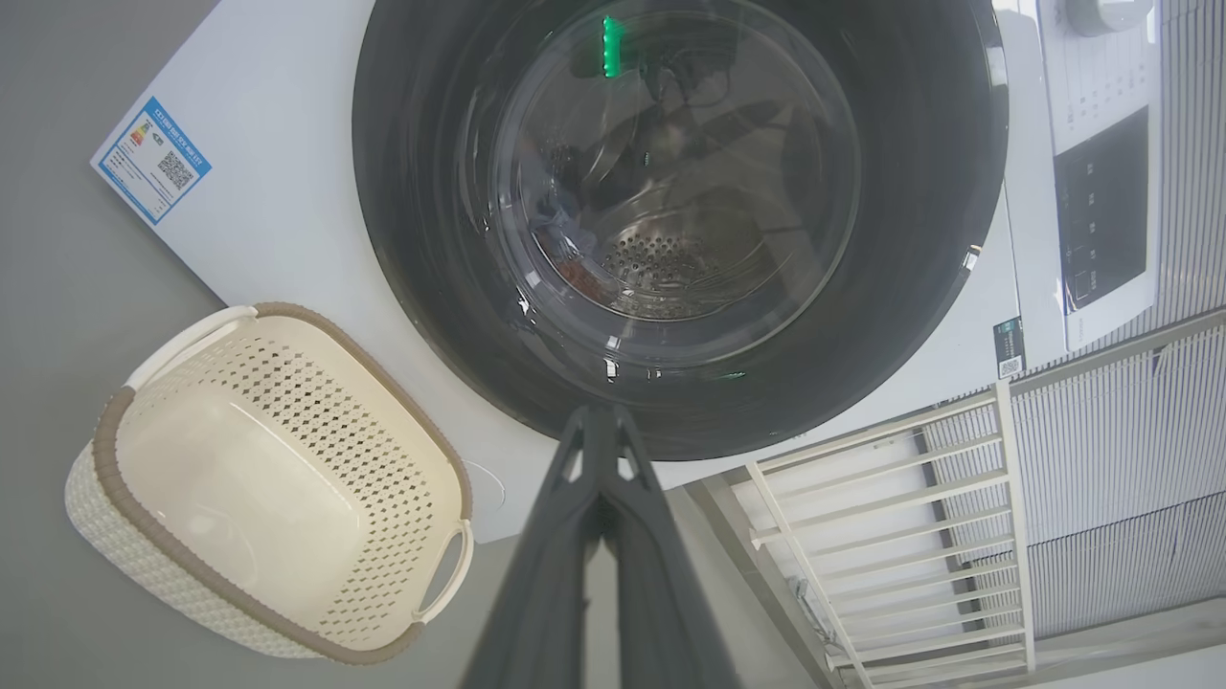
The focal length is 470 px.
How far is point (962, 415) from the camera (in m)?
1.003
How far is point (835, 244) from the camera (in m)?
0.373
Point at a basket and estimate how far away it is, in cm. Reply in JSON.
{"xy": [265, 494], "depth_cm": 43.6}
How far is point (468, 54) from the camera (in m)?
0.305
